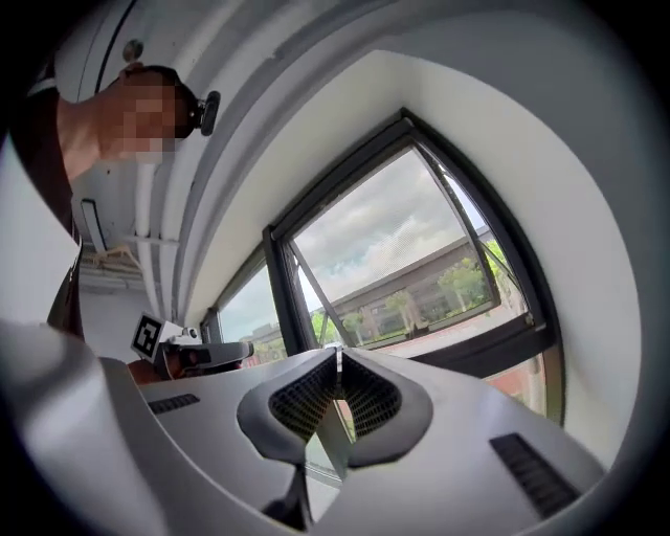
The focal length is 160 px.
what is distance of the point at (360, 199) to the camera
about 72.7 centimetres

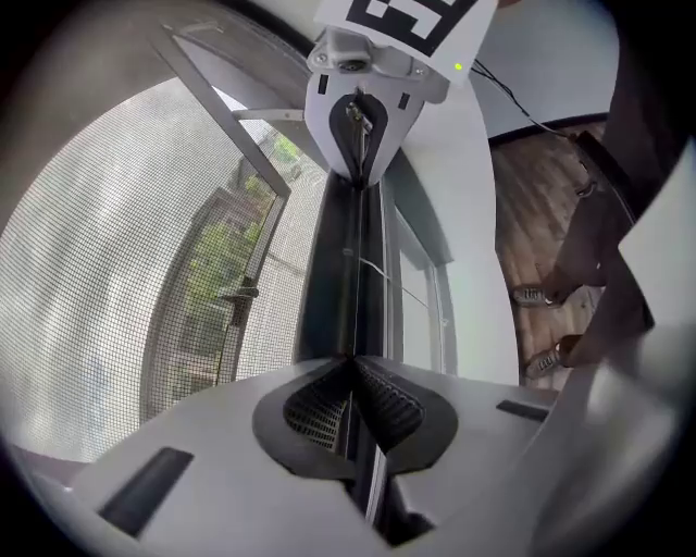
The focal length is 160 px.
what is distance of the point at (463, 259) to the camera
about 84.0 centimetres

